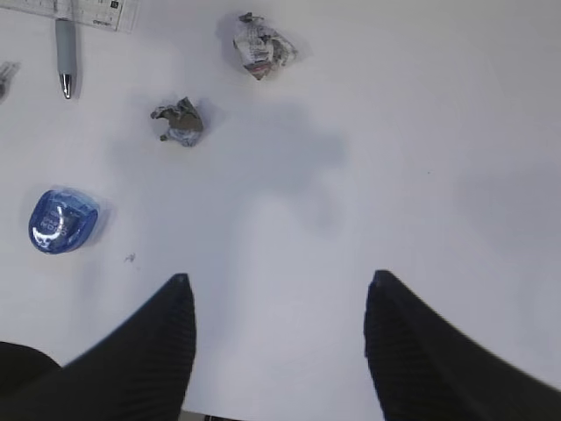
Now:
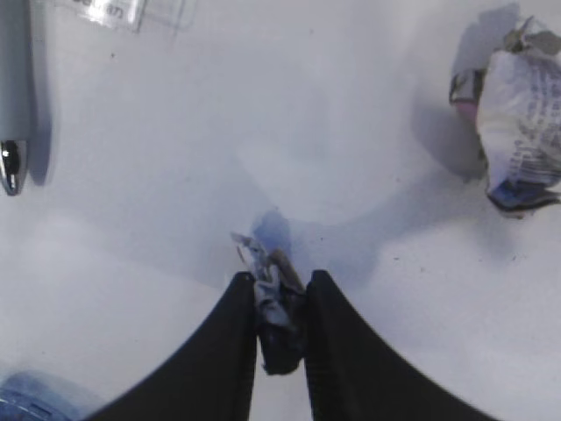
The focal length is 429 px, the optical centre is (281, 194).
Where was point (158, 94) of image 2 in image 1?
[124, 56]
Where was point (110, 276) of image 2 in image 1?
[106, 135]
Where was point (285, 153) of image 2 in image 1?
[176, 73]
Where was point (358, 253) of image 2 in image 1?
[211, 111]
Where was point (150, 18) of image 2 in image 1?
[120, 30]
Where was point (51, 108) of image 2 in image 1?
[82, 66]
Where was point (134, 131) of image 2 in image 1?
[115, 71]
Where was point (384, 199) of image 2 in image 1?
[218, 87]
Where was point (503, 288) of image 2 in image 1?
[274, 118]
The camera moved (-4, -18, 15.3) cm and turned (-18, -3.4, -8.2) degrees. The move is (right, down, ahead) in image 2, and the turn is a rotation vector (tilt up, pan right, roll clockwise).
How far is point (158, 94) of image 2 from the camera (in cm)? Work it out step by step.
In image 1: (124, 56)
Lens distortion: small
Corrected for the turn = (124, 56) rotated by (18, 3.4, 8.2) degrees = (162, -135)
Shift in y = -135 - 94 = -229 px
Pixels from centre = -135 - 194 = -329 px
Depth = (focal length * move down - pixels from centre * move ahead) / shift = (429 * (-18) - (-329) * 15.3) / (-229) = (-7722 - (-5033.7)) / (-229) = -2688.3 / (-229) = 11.7 cm
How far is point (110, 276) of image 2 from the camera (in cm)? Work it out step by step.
In image 1: (106, 135)
Lens distortion: small
Corrected for the turn = (106, 135) rotated by (18, 3.4, 8.2) degrees = (139, -36)
Shift in y = -36 - 276 = -312 px
Pixels from centre = -36 - 194 = -230 px
Depth = (focal length * move down - pixels from centre * move ahead) / shift = (429 * (-18) - (-230) * 15.3) / (-312) = (-7722 - (-3519)) / (-312) = -4203 / (-312) = 13.5 cm
